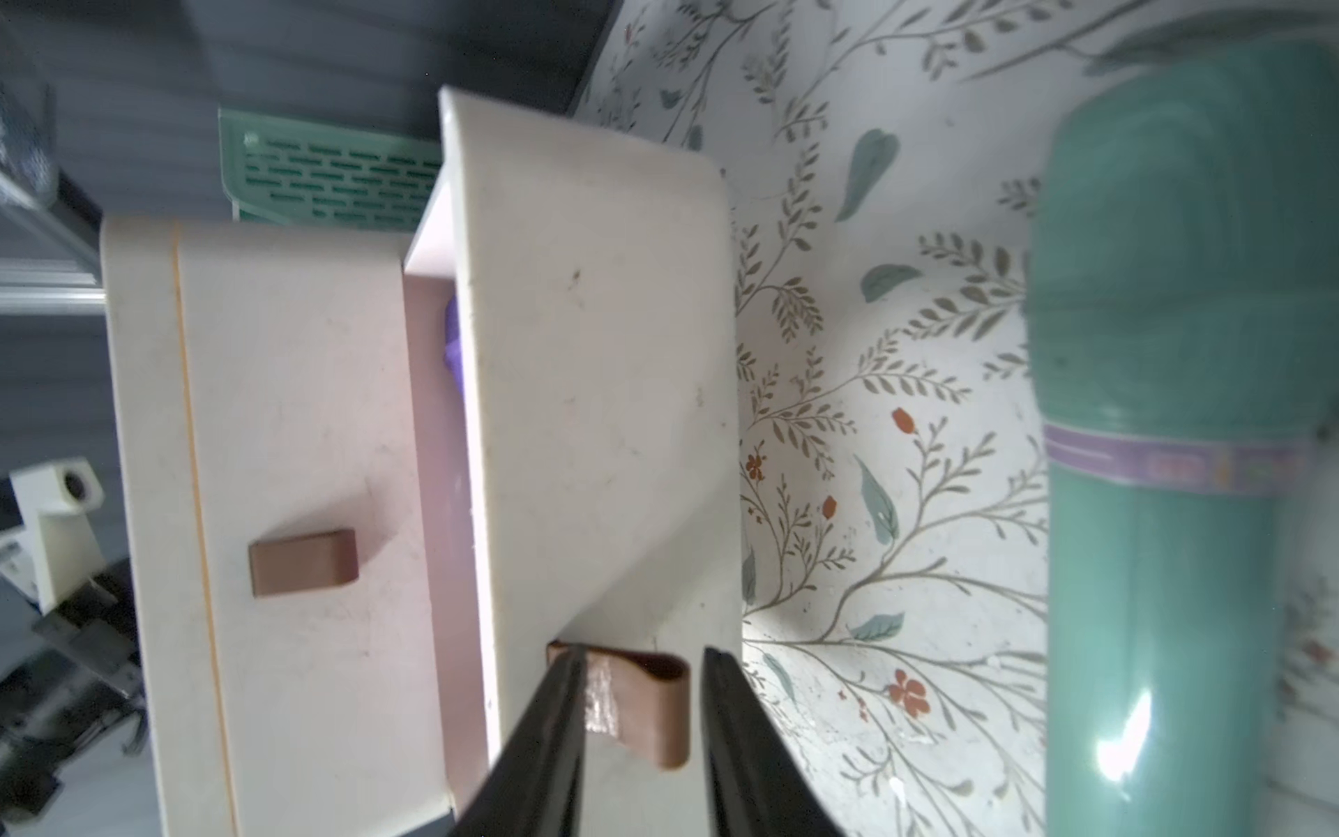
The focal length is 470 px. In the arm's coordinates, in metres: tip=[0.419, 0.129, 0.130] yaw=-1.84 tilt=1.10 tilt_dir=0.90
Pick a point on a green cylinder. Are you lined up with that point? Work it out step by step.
Green cylinder: pixel (1173, 434)
Going straight down, the gripper lands at: (973, 559)
Error right in the image ≈ 0.050 m
Error up in the image ≈ 0.048 m
Image right, in the arm's axes = (cos(yaw), sin(yaw)) = (cos(-1.84), sin(-1.84)) = (-0.266, -0.964)
Image up, in the arm's axes = (-sin(yaw), cos(yaw)) = (0.964, -0.266)
Move = error right × image right + error up × image up = 0.050 × (-0.266, -0.964) + 0.048 × (0.964, -0.266) = (0.033, -0.061) m
New position = tip + move = (0.419, 0.129) + (0.033, -0.061) = (0.452, 0.068) m
Distance to move = √(0.033² + (-0.061)²) = 0.069 m
Lined up (within 0.02 m)? 0.069 ≥ 0.02, so no
